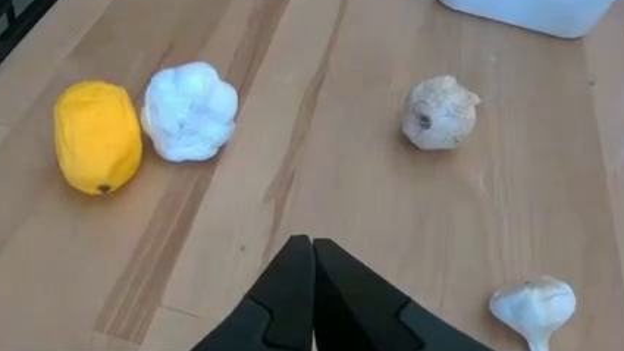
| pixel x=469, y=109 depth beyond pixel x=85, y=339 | 2.6 in. |
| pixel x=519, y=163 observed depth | 12.2 in. |
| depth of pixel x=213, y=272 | 9.8 in. |
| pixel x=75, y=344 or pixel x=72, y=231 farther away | Pixel x=72, y=231. |
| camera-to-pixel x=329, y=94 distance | 13.2 in. |
